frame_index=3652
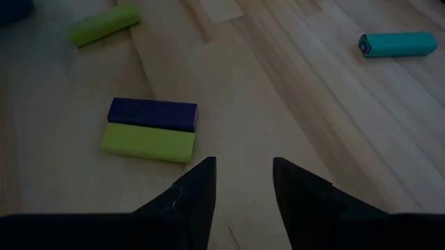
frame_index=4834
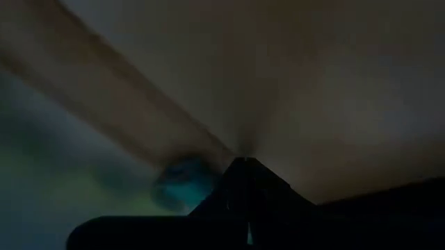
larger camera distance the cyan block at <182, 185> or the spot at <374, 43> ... the cyan block at <182, 185>
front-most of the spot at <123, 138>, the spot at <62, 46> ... the spot at <62, 46>
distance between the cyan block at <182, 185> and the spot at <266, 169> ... 5 centimeters
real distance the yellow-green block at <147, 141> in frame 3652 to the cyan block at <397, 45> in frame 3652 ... 27 centimeters
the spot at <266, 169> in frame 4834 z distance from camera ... 9 centimeters
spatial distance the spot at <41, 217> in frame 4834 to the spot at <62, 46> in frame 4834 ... 15 centimeters
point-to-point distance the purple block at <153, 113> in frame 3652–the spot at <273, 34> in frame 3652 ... 17 centimeters
